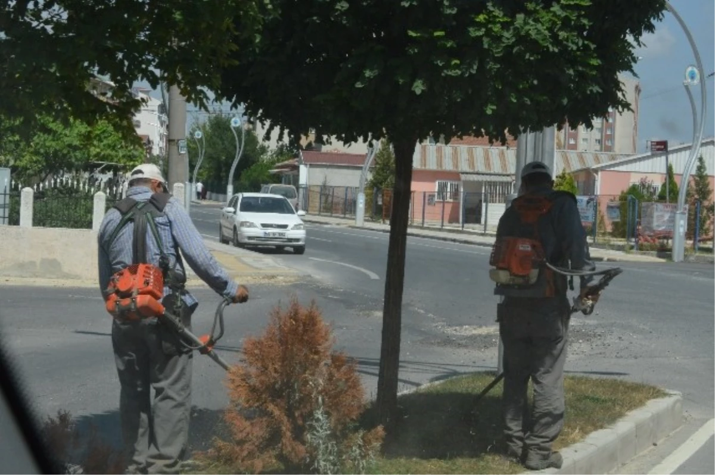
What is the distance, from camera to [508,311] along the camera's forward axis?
6488 millimetres

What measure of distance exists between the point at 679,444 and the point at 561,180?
95.6 ft

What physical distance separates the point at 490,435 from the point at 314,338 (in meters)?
2.19

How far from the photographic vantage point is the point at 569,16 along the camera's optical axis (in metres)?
5.54

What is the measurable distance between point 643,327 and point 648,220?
20.3 m

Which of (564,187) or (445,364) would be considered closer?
(445,364)

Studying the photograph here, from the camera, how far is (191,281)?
727 inches

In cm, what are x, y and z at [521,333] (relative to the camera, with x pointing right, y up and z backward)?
(99, -58, -640)

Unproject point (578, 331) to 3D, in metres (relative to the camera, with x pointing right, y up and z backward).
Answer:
(2.92, -1.25, -13.95)

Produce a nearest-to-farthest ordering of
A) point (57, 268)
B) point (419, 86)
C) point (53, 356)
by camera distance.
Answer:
point (419, 86)
point (53, 356)
point (57, 268)

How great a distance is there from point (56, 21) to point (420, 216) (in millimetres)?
47078

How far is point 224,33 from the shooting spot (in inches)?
212

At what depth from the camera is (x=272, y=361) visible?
5.25m

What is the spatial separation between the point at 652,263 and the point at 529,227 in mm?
23486

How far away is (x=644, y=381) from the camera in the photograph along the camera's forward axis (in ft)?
33.8

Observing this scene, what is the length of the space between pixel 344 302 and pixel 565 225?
34.8 feet

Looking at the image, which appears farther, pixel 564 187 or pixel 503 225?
pixel 564 187

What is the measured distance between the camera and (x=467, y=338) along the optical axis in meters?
13.4

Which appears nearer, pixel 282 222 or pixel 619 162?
pixel 282 222

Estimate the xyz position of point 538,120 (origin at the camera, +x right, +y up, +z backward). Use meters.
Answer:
(1.02, 0.66, -5.95)

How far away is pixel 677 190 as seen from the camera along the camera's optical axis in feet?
136

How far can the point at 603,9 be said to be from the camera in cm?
584

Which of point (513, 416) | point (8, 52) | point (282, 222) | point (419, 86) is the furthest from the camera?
point (282, 222)
